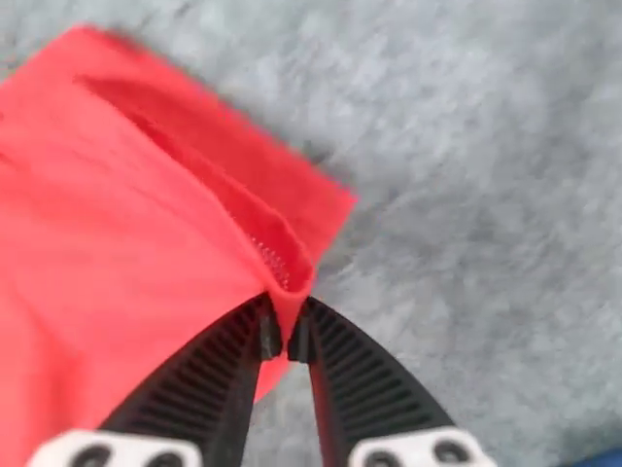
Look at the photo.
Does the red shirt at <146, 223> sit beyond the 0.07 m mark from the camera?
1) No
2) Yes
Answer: 2
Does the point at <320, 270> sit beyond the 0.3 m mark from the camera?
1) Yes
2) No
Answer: 2
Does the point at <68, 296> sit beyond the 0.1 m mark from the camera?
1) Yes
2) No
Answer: 1
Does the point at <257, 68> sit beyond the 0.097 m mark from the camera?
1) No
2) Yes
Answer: 2
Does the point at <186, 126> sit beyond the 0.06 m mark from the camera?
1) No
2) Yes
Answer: 2
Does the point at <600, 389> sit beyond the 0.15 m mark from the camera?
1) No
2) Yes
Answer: 2
